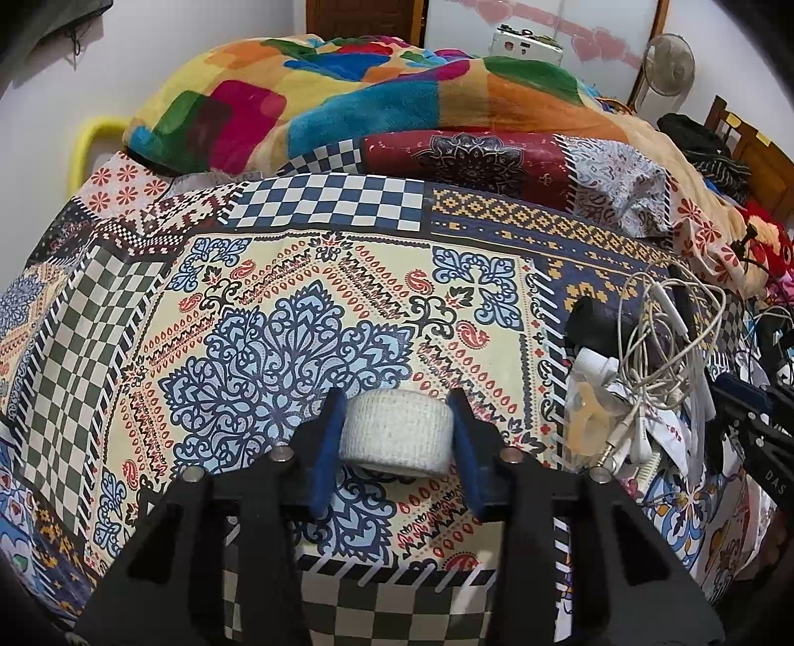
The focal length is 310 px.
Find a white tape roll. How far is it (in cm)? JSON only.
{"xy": [395, 431], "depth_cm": 8.8}
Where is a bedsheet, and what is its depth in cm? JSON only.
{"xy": [158, 346], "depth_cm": 13.3}
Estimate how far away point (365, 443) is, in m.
0.087
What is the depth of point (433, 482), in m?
0.108
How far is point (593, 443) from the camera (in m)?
0.106
